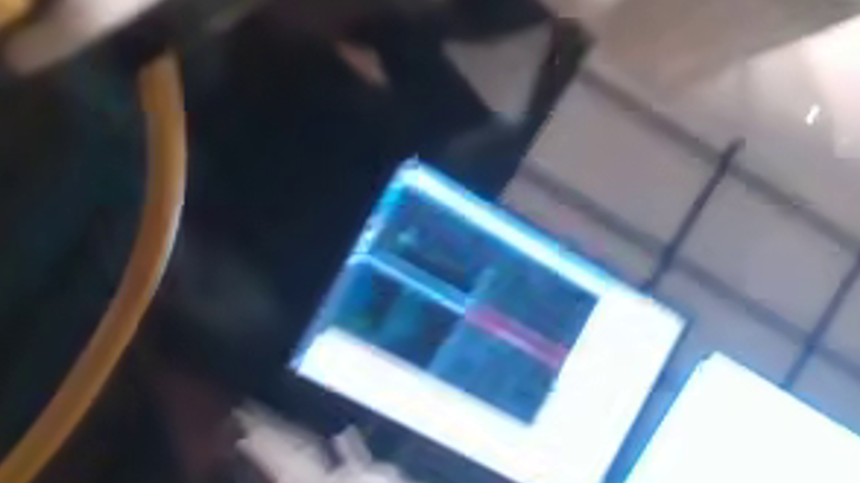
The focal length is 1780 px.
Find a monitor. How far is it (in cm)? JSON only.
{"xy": [460, 326], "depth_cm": 235.2}
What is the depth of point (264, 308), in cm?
269.5
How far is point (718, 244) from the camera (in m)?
2.54
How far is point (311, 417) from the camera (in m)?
2.44
